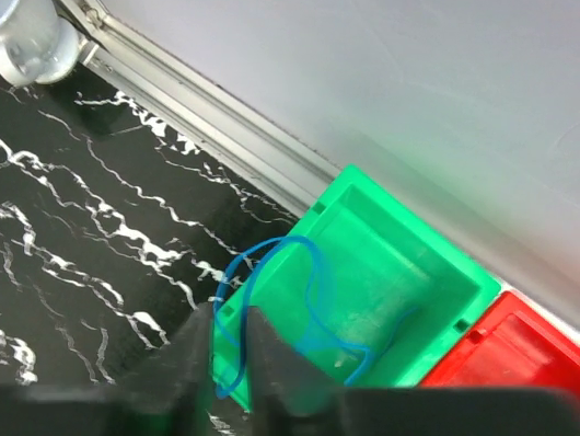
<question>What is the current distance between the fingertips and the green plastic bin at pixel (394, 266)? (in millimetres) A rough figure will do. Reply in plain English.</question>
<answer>Approximately 227 millimetres.</answer>
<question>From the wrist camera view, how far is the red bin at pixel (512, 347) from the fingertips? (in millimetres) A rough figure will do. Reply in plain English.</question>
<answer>The red bin at pixel (512, 347) is 268 millimetres away.</answer>
